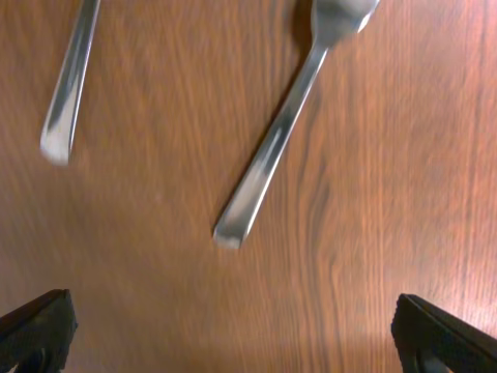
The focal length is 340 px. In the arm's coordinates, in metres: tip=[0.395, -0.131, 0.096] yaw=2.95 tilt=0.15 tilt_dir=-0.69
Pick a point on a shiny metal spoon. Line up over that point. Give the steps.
Shiny metal spoon: pixel (341, 16)
Where the gripper would land: (256, 185)
Gap right in the picture: about 0.036 m
Gap up in the picture: about 0.084 m
Picture right, in the arm's axes = (cos(yaw), sin(yaw)) = (cos(2.95), sin(2.95)) = (-0.982, 0.190)
Picture up, in the arm's axes = (-sin(yaw), cos(yaw)) = (-0.190, -0.982)
Move = gap right * picture right + gap up * picture up = 0.036 * (-0.982, 0.190) + 0.084 * (-0.190, -0.982) = (-0.051, -0.076) m
Target = tip + move = (0.395, -0.131) + (-0.051, -0.076) = (0.344, -0.207) m
Length of the move = sqrt((-0.051)^2 + (-0.076)^2) = 0.092 m
Already lined up (within 0.02 m)? 0.092 >= 0.02, so no
